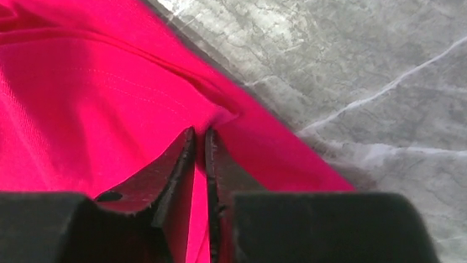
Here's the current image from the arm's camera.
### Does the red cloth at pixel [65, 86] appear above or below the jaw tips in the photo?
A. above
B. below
A. above

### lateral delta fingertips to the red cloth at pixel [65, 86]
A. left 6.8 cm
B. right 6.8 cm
A. left 6.8 cm

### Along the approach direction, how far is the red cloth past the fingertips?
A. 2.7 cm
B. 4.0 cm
A. 2.7 cm

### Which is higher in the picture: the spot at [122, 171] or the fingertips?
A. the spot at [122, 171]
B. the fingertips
B. the fingertips

